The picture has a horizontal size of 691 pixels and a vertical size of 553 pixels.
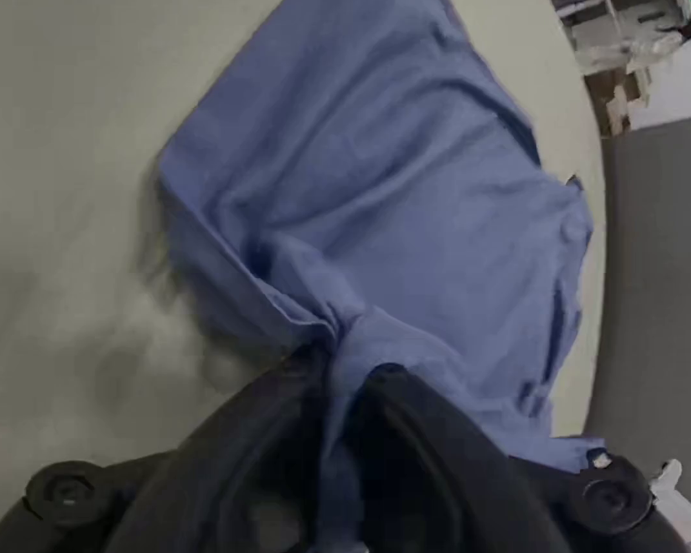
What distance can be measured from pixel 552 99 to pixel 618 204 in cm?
66.9

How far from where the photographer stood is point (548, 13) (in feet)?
2.505

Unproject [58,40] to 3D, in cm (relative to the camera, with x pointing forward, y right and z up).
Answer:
(9.9, -12.3, 9.0)

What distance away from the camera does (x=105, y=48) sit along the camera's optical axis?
0.375ft

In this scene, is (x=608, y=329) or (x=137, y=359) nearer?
(x=137, y=359)

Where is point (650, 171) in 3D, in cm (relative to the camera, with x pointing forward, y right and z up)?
(96.4, 107.7, 29.7)

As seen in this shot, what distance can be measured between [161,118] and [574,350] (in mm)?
786

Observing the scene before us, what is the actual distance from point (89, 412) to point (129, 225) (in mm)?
81

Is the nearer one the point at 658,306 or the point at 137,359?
the point at 137,359

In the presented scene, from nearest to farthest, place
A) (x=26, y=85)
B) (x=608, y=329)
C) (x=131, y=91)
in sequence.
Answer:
1. (x=26, y=85)
2. (x=131, y=91)
3. (x=608, y=329)

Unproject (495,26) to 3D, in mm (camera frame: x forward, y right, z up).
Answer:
(413, 223, 348)

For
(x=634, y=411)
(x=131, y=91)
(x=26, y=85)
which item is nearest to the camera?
(x=26, y=85)

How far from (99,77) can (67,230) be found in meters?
0.066

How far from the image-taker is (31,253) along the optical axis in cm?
10.7

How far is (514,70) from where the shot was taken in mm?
450

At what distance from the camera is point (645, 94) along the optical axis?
13.273ft

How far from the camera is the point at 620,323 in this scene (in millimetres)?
847

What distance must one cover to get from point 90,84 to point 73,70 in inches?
0.40

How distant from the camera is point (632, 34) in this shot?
3935mm

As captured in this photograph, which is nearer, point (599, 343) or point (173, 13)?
point (173, 13)

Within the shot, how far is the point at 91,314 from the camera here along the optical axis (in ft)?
0.410

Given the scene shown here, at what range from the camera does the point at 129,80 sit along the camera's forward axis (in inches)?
4.92
